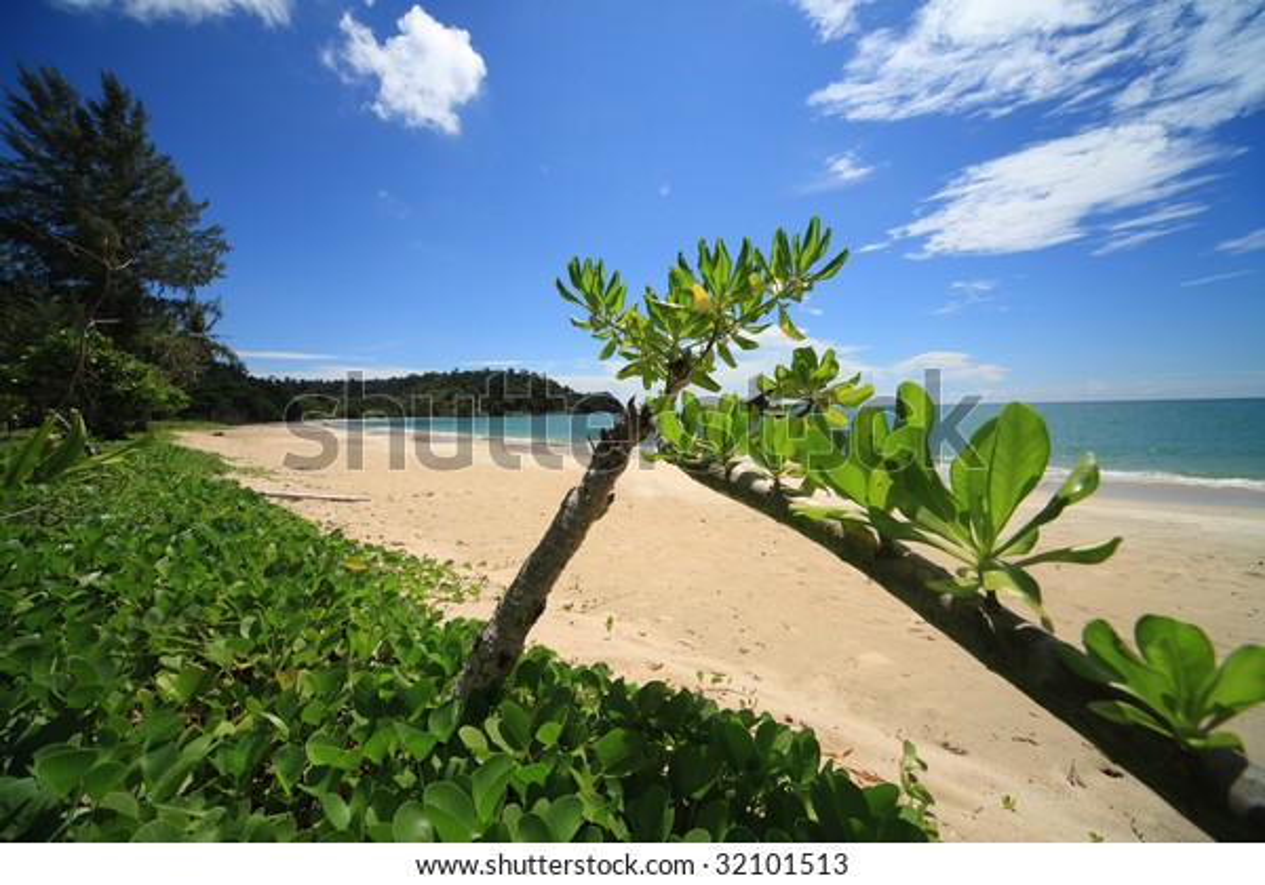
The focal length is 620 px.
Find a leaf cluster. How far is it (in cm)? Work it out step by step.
Position in the image: (964, 496)
Edge pixels: (825, 454), (1116, 546)
Span in the image = sqrt((1116 - 825)**2 + (546 - 454)**2) = 305 px
Real span ~ 28.0 cm
Depth = focal length * real span / span in the image = 620 * 28.0 / 305 = 56.9 cm
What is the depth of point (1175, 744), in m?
0.49
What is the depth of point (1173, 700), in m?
0.49
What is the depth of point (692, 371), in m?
0.83
